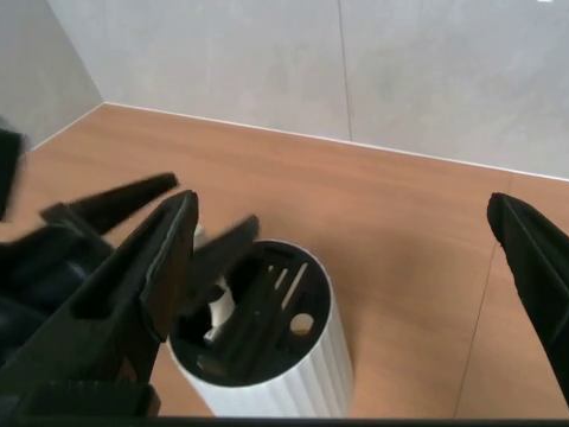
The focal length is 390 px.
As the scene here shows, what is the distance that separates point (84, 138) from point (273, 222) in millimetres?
710

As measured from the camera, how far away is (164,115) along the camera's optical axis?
112.8cm

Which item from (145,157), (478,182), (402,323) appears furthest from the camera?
(145,157)

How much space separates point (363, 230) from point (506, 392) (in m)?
0.321

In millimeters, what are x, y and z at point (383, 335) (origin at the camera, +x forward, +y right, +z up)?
(522, 136, -167)

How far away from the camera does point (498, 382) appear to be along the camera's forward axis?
44.7cm

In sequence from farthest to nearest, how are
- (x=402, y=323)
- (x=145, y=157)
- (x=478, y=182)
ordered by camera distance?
(x=145, y=157), (x=478, y=182), (x=402, y=323)

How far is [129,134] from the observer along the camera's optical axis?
3.598 feet

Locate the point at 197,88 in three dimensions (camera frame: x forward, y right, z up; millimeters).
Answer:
(960, -210, 305)

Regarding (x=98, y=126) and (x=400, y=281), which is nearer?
(x=400, y=281)

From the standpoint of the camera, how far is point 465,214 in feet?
2.130

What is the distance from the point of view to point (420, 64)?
646 millimetres

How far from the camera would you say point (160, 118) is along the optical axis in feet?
3.699

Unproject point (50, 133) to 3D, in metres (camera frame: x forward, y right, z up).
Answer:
(1.085, -0.624, 0.215)

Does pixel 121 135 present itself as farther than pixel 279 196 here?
Yes

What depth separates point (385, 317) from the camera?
54.1cm

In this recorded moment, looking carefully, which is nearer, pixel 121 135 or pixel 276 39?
pixel 276 39

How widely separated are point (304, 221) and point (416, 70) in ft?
1.091

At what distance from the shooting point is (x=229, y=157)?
920mm

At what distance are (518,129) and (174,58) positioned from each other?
75.5cm

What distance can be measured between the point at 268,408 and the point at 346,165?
587 mm

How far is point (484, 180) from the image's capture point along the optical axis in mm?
694

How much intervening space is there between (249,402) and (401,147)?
2.007ft
